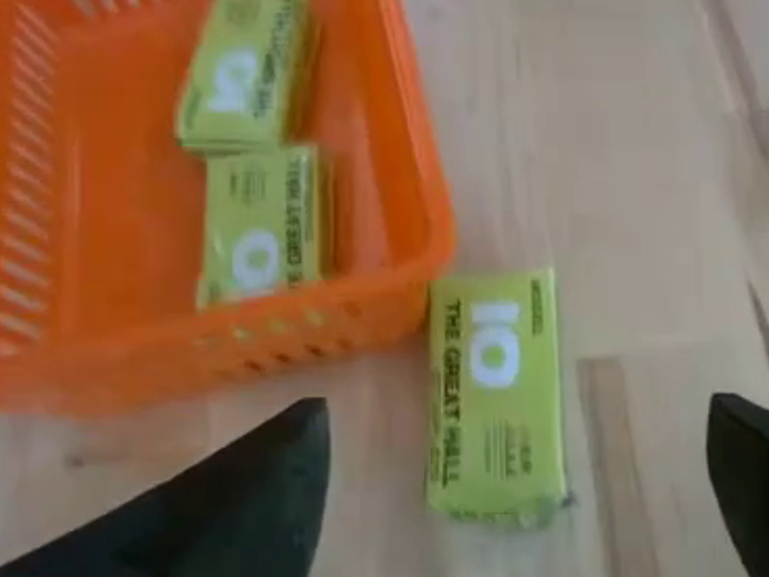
Which way should the end effector shift to line up with the orange bin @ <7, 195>, left or right?
Answer:
Left.
How far do I need to slide sideways to line up with the green staple box @ <496, 454>, in meters?
Answer:
Left by 0.006 metres.
In the camera on the hand, the orange bin is how much up or down from the gripper center line, in meters?
Answer:
Up by 0.026 metres.
gripper pushed 0.04 metres where it points... still short of the orange bin?
Answer:
Yep.
Distance the end effector must still advance to draw level with the green staple box @ <496, 454>, in meters?
Answer:
0.024 metres.
up or down, tool frame, gripper line to the green staple box @ <496, 454>, how far
I need it in meters.
Answer:
Down by 0.018 metres.
